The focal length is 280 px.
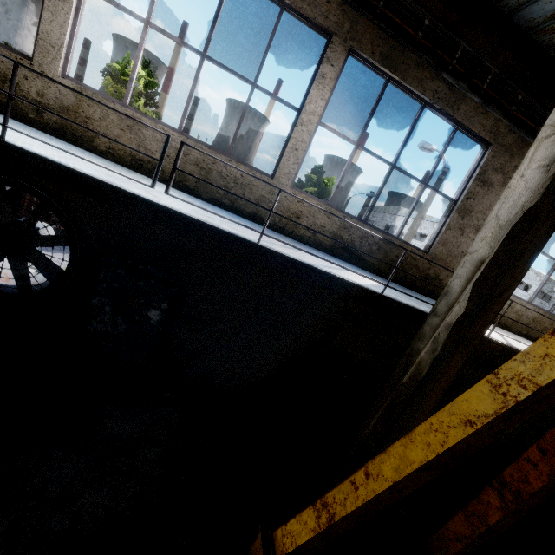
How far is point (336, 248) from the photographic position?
6105 mm

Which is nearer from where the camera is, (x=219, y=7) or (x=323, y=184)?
(x=219, y=7)

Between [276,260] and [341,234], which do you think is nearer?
[276,260]

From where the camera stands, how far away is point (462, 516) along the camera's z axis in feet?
12.8

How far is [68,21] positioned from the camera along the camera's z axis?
164 inches

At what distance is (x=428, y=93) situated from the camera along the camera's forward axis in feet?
17.8

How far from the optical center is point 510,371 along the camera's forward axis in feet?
7.95

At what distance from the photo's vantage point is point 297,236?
586 cm

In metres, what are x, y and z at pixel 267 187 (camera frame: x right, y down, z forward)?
(-0.20, -1.76, 5.44)

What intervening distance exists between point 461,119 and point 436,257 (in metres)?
2.92

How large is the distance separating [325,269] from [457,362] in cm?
209

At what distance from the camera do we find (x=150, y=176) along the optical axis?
502cm

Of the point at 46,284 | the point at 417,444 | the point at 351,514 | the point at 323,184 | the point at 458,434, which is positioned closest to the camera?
the point at 458,434

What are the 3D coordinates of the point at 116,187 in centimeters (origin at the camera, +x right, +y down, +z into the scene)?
(-161, -90, 278)

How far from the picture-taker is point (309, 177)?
21922mm

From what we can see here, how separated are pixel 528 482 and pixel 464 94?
6533 mm

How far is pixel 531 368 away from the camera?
2314 millimetres

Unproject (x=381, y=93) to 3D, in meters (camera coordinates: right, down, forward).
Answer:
(2.01, -3.54, 5.34)

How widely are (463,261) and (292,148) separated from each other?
3.53m

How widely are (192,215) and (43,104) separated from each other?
146 inches

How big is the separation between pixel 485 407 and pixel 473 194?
18.2ft

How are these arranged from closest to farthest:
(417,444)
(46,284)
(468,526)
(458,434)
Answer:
(458,434) < (417,444) < (468,526) < (46,284)

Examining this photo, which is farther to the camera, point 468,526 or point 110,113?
point 110,113
